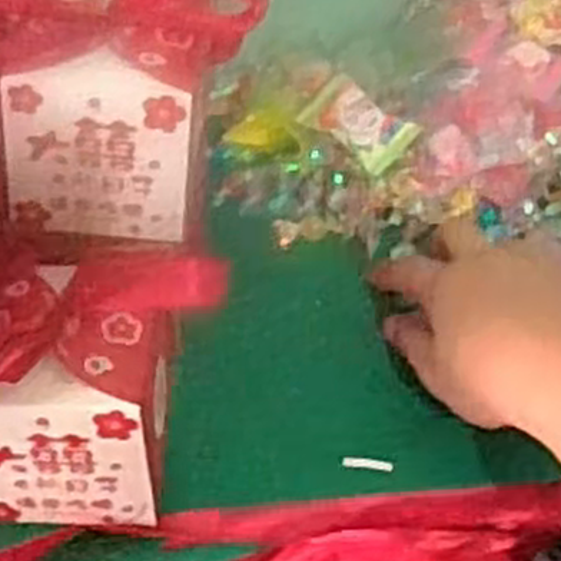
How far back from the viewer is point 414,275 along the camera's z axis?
1.938ft

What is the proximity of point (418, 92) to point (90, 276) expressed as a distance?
27.6 cm

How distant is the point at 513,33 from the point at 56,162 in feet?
1.020

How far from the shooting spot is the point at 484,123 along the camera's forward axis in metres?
0.660

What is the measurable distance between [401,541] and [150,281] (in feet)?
0.506

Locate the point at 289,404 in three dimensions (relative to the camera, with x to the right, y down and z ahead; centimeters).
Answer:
(0.5, 7.0, 64.9)

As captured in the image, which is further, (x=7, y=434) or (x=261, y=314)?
(x=261, y=314)

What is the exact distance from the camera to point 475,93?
0.672m

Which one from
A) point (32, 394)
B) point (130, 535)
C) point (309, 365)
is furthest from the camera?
point (309, 365)

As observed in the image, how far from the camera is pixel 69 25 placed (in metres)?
0.496

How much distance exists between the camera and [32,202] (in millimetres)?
519

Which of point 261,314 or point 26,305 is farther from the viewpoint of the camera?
point 261,314

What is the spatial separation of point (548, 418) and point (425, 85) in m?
0.271

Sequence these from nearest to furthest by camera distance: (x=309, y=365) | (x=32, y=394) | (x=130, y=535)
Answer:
(x=32, y=394) < (x=130, y=535) < (x=309, y=365)

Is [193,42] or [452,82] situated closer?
[193,42]

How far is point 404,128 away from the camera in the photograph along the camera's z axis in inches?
26.57

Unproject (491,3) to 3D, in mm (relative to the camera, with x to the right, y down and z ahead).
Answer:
(130, -171, 695)

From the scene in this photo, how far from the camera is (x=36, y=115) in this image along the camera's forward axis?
48.7 centimetres

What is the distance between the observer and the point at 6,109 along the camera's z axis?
1.591ft

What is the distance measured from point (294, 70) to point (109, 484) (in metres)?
0.350

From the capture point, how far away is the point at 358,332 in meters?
0.647

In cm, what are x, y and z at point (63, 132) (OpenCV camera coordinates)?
(-9.4, -6.5, 49.5)

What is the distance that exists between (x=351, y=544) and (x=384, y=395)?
0.158 metres
